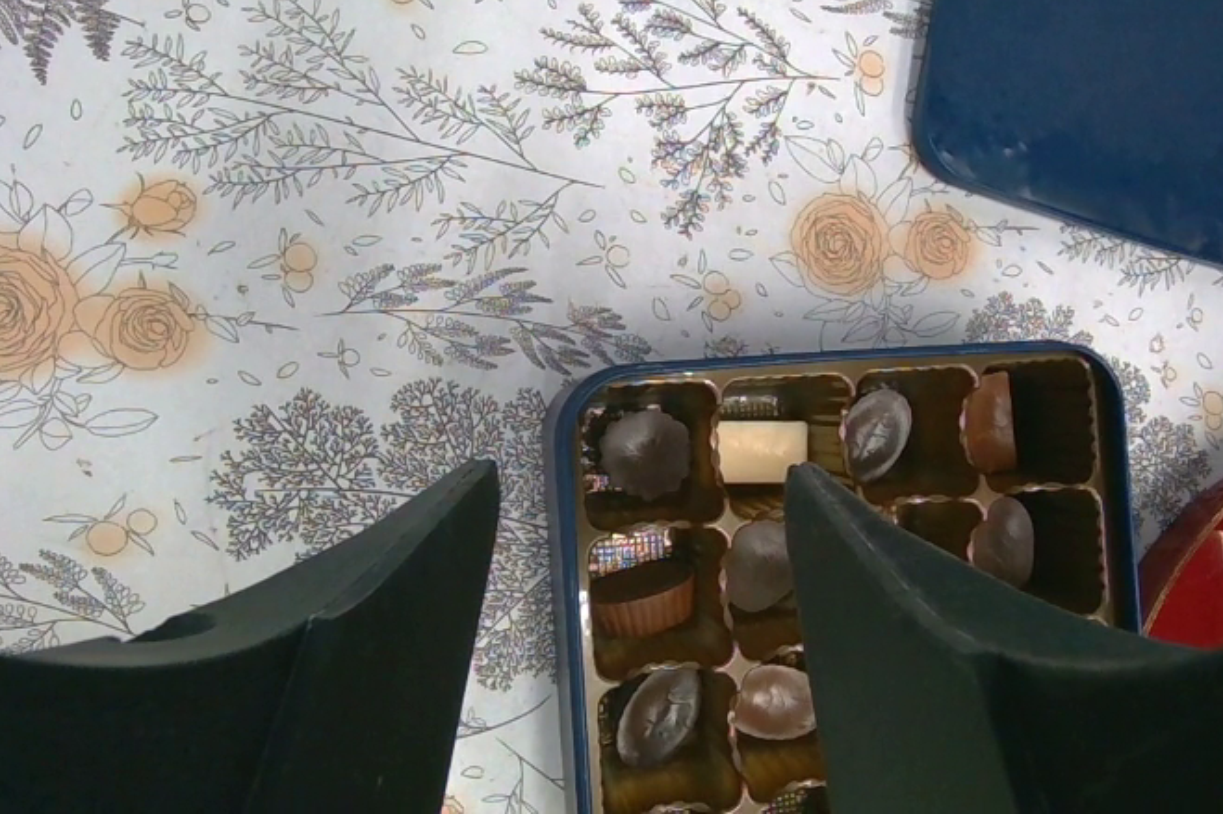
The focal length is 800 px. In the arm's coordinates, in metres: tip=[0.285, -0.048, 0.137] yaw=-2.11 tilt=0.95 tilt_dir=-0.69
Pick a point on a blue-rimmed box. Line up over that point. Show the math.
Blue-rimmed box: pixel (728, 775)
Where the gripper would land: (586, 460)
Gap right in the picture ≈ 0.051 m
Gap up in the picture ≈ -0.102 m
Picture right, in the arm's axes = (cos(yaw), sin(yaw)) = (cos(-2.11), sin(-2.11)) = (-0.513, -0.858)
Picture up, in the arm's axes = (-sin(yaw), cos(yaw)) = (0.858, -0.513)
Move = gap right × picture right + gap up × picture up = 0.051 × (-0.513, -0.858) + (-0.102) × (0.858, -0.513) = (-0.114, 0.009) m
New position = tip + move = (0.285, -0.048) + (-0.114, 0.009) = (0.171, -0.039) m
Distance to move = √((-0.114)² + 0.009²) = 0.114 m
Already lined up (within 0.02 m)? 0.114 ≥ 0.02, so no
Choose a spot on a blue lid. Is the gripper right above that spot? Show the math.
Blue lid: pixel (1132, 82)
Where the gripper would land: (586, 460)
Gap right in the picture ≈ 0.231 m
Gap up in the picture ≈ 0.153 m
Picture right, in the arm's axes = (cos(yaw), sin(yaw)) = (cos(-2.11), sin(-2.11)) = (-0.513, -0.858)
Picture up, in the arm's axes = (-sin(yaw), cos(yaw)) = (0.858, -0.513)
Move = gap right × picture right + gap up × picture up = 0.231 × (-0.513, -0.858) + 0.153 × (0.858, -0.513) = (0.013, -0.277) m
New position = tip + move = (0.285, -0.048) + (0.013, -0.277) = (0.298, -0.325) m
Distance to move = √(0.013² + (-0.277)²) = 0.277 m
Lined up (within 0.02 m)? 0.277 ≥ 0.02, so no
